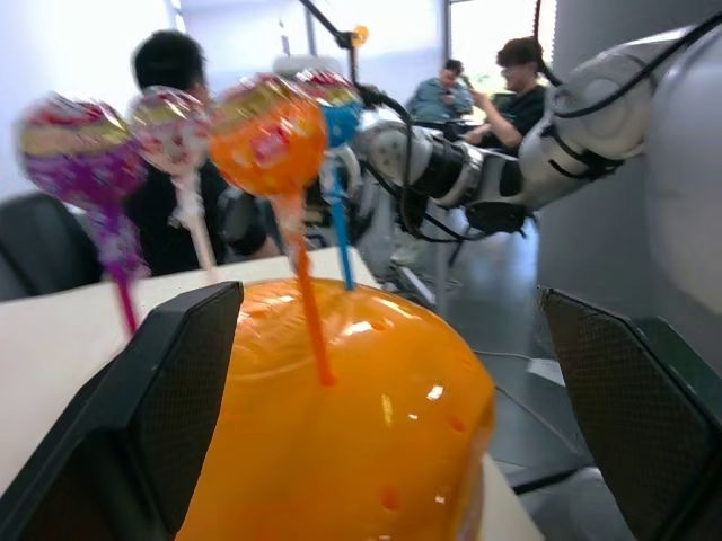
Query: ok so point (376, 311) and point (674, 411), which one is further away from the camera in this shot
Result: point (376, 311)
